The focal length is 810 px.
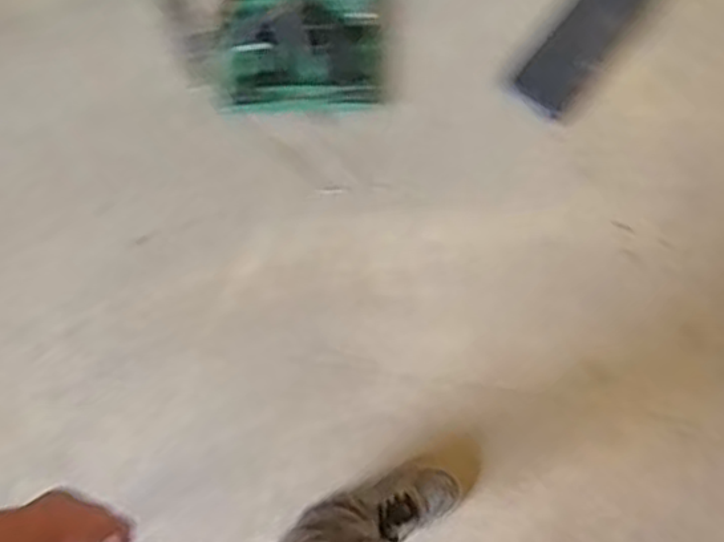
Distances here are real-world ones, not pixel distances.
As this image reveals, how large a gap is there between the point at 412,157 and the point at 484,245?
223 millimetres

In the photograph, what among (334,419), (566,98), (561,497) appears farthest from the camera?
(566,98)

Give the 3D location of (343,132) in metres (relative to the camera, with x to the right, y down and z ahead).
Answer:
(-0.027, -0.255, 1.585)

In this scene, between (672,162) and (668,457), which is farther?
(672,162)

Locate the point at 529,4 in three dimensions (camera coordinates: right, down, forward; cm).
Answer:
(32.9, -51.2, 160.7)

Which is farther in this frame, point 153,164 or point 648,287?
point 153,164

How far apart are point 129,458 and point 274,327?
1.069 ft

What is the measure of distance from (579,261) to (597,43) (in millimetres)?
453

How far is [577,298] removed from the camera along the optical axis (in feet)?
4.491

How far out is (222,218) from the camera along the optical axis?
156.6 cm

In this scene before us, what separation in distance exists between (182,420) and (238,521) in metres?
0.207

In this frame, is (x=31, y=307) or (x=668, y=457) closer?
(x=668, y=457)

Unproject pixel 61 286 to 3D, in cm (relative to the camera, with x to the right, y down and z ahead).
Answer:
(-52.0, 3.4, 155.0)

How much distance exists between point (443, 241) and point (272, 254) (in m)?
0.307

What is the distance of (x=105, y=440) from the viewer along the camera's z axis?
1.447 meters

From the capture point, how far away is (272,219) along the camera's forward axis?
154.9 cm

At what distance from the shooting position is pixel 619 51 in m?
1.549

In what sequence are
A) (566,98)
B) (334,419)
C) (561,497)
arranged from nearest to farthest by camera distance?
(561,497)
(334,419)
(566,98)

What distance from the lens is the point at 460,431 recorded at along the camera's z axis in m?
1.331

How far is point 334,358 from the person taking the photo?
1.447m

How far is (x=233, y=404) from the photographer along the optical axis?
1.446 meters

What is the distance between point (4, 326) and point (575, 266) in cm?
99.8

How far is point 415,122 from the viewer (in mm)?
1571
